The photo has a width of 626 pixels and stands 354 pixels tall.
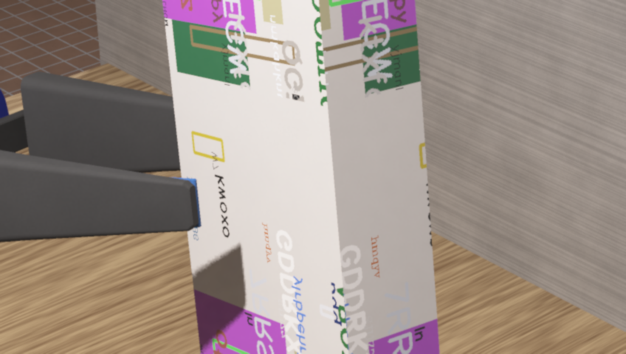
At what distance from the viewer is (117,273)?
1.219 metres

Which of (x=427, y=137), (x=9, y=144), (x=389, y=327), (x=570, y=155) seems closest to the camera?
(x=389, y=327)

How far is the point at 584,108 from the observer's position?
1.102 m

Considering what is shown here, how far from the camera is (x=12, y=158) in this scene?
0.559 meters

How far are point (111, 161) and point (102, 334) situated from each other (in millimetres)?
525

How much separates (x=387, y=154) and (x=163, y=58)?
95.0 centimetres

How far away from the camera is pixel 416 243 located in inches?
21.26

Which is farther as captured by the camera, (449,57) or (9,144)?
(449,57)

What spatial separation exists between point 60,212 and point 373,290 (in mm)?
102

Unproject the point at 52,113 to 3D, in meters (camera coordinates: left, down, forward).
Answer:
(0.095, -0.023, 0.647)

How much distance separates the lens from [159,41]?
4.786ft

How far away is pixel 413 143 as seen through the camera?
533mm

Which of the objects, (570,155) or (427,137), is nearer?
(570,155)

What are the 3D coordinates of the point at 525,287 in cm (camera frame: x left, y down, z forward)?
(-14.3, 7.4, 119.0)

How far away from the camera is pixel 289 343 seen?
1.826 ft

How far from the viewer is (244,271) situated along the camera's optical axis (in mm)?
569

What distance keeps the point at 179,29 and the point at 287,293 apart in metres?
0.092

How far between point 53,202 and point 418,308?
0.389 feet

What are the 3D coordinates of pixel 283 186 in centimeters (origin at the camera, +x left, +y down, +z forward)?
(0.9, 0.3, 53.9)

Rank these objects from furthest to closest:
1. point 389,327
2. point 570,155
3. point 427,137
point 427,137
point 570,155
point 389,327

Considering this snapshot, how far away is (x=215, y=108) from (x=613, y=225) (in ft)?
1.966

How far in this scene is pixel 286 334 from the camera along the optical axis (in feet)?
1.828
